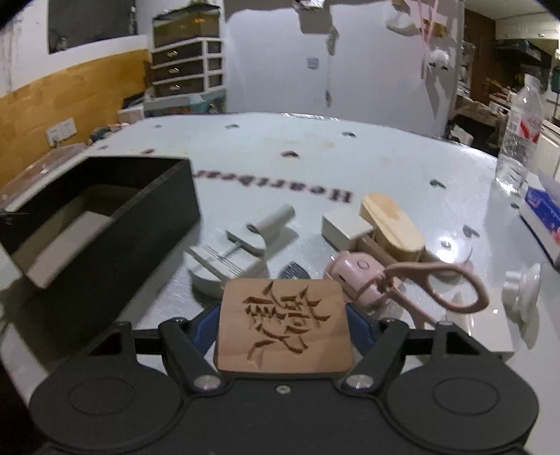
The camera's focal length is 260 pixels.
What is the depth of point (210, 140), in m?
0.466
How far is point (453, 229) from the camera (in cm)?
25.0
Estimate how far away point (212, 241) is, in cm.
21.1
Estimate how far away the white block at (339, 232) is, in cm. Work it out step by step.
True size ≈ 3.8 cm
Edges: (330, 244), (357, 213)
Size in the image = √((357 - 330)² + (244 - 213)²) = 41 px
Distance = focal length · true size / size in the image = 260 · 3.8 / 41 = 24.1 cm
